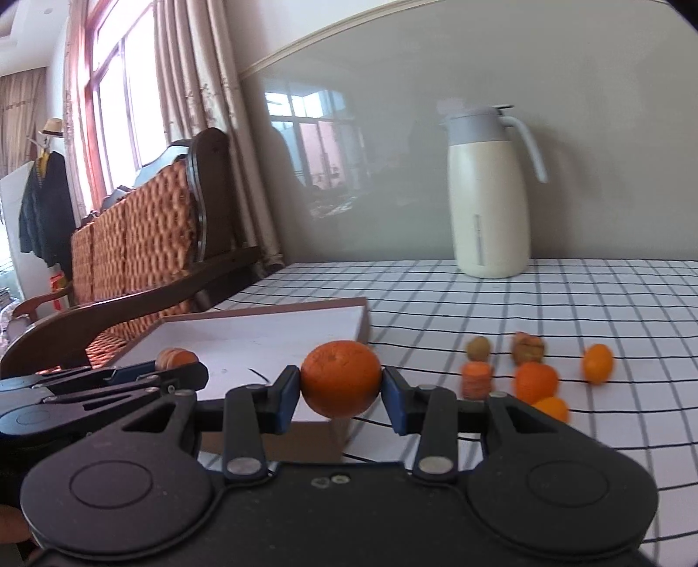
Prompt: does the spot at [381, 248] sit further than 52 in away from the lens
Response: no

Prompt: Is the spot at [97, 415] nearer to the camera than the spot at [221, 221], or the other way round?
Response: the spot at [97, 415]

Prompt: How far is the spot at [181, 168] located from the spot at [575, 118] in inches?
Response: 35.3 in

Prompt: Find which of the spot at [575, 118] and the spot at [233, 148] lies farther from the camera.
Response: the spot at [233, 148]

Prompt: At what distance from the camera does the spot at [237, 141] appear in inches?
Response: 29.6 in

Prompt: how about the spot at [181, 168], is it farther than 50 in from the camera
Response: no

